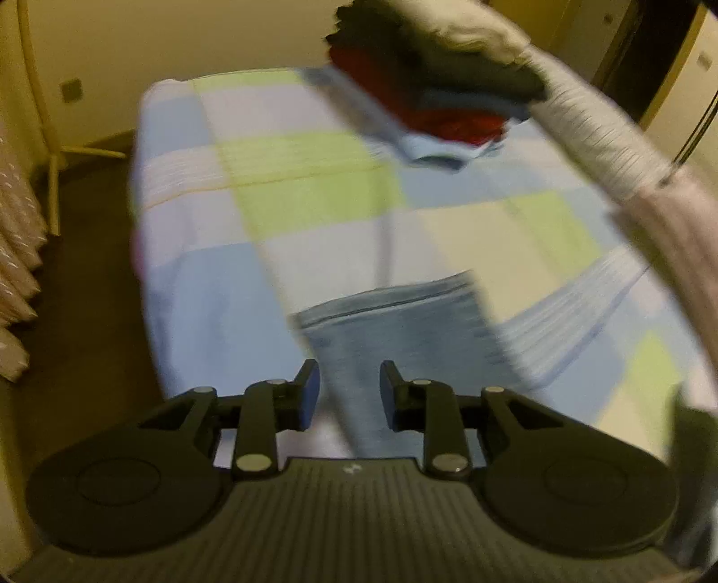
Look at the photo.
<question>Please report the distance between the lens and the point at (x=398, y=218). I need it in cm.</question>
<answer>Around 29.2 cm.</answer>
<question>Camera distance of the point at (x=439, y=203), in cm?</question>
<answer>Roughly 32.8 cm from the viewpoint.</answer>
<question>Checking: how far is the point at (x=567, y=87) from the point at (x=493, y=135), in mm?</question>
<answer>It comes to 399 mm.</answer>
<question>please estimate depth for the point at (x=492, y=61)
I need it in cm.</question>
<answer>The camera is 31.8 cm from the point at (x=492, y=61).</answer>
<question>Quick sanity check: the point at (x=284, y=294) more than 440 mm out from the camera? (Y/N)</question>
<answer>N</answer>
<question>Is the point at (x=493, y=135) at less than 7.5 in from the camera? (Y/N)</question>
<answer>N</answer>
